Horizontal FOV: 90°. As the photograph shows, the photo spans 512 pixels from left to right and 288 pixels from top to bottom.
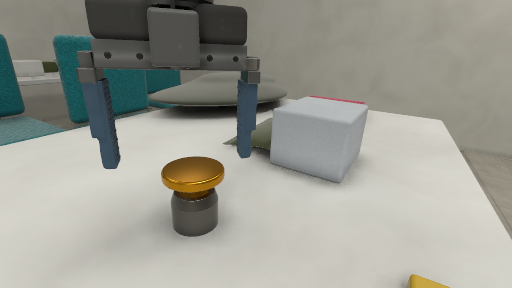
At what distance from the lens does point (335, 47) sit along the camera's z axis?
314.6 centimetres

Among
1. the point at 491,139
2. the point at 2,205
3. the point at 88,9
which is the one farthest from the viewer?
the point at 491,139

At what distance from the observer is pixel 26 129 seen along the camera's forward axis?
1276 mm

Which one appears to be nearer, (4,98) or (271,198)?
(271,198)

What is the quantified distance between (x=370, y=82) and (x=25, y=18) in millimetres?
3915

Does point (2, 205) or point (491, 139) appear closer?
point (2, 205)

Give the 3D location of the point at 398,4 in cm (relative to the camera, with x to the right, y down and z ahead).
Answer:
(151.7, -148.5, 273.0)

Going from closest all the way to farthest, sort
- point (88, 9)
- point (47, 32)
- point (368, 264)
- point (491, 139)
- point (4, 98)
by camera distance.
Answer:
point (88, 9)
point (368, 264)
point (4, 98)
point (491, 139)
point (47, 32)

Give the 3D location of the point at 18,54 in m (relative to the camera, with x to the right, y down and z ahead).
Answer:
(-2.567, -0.967, 2.772)

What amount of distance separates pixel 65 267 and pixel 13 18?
3.626m

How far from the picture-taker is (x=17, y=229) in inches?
13.67

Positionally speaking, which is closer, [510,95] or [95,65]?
[95,65]

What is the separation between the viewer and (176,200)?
34.1 centimetres

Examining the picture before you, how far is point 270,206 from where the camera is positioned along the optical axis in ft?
1.392

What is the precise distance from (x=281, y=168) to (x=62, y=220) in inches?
15.31

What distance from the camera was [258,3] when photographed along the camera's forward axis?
3.439 metres

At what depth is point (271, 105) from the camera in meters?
1.165

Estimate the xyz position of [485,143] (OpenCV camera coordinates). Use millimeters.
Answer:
(2436, -5, 2723)

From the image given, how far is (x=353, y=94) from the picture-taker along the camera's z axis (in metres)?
3.205

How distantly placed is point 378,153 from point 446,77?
2.758 m

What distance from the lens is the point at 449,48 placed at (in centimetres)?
263.6

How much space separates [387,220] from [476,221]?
0.147m

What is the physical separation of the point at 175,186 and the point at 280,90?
889 millimetres
